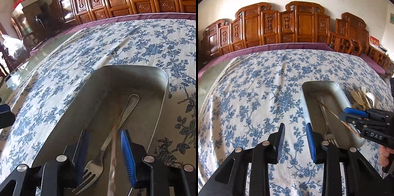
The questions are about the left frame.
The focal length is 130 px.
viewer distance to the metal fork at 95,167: 6.3 inches.
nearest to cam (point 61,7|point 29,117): Point 29,117.
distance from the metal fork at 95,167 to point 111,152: 1.2 inches.
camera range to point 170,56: 10.2 inches.
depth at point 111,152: 6.7 inches.
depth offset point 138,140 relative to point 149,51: -5.3 inches.
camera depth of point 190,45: 10.3 inches.
